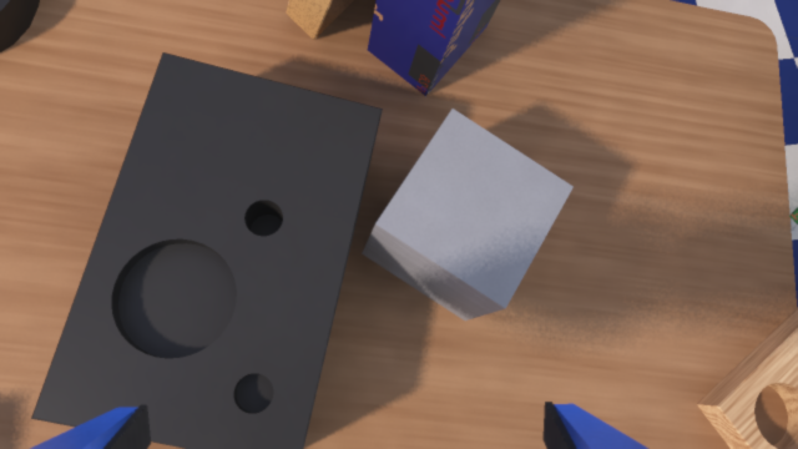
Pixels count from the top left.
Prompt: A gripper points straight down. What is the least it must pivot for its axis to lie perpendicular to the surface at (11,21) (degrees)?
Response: 90 degrees

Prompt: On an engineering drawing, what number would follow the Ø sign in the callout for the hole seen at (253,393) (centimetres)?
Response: 1.1 cm

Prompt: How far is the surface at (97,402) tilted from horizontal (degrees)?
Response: 0 degrees

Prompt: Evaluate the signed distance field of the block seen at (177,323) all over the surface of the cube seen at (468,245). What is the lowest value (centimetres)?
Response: 0.5 cm

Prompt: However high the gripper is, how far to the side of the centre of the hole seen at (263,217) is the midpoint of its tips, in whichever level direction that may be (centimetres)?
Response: 5.9 cm

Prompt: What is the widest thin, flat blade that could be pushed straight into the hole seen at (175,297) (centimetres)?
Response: 3.4 cm

